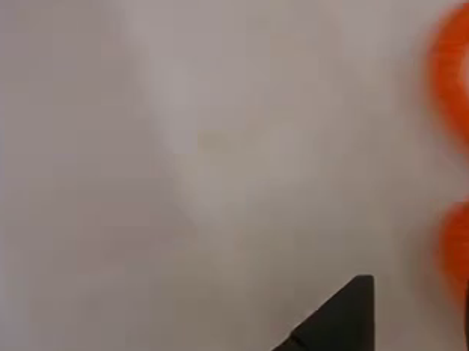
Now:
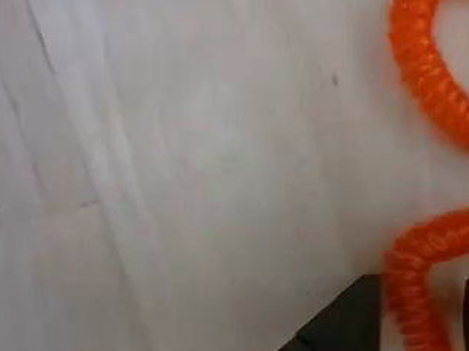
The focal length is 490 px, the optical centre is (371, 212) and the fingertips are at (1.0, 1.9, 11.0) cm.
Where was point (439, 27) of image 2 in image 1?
[468, 69]
